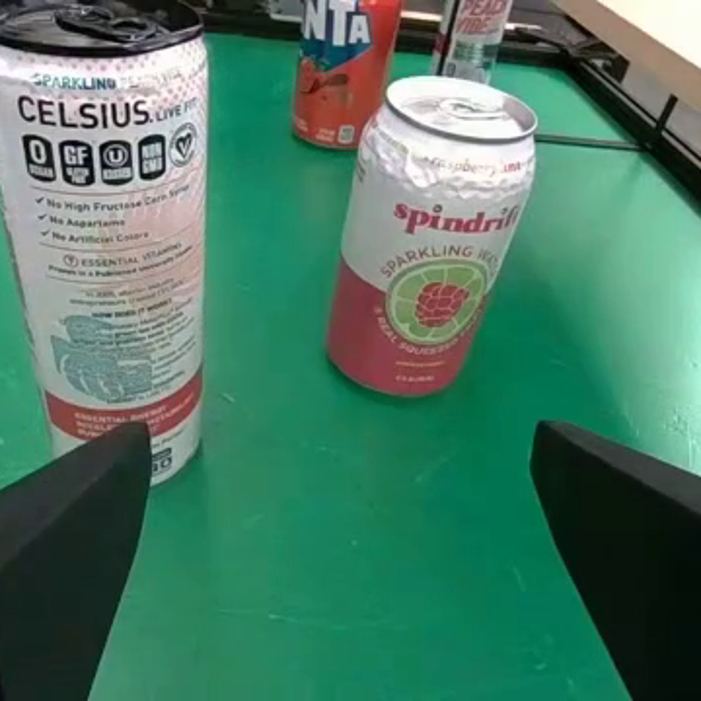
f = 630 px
Input: Rotate the picture 270 degrees clockwise. Does the silver can at (90, 71) end up above or below the red can at (349, 69)?
Output: below
Input: Cutting the photo along a vertical line between the silver can at (90, 71) and the red can at (349, 69), which half, left or right, would the red can at (349, 69) end up in?
Output: right
Input: Assuming identical actual sizes, which would cover more pixels: the red can at (349, 69) or the silver can at (90, 71)?
Output: the silver can
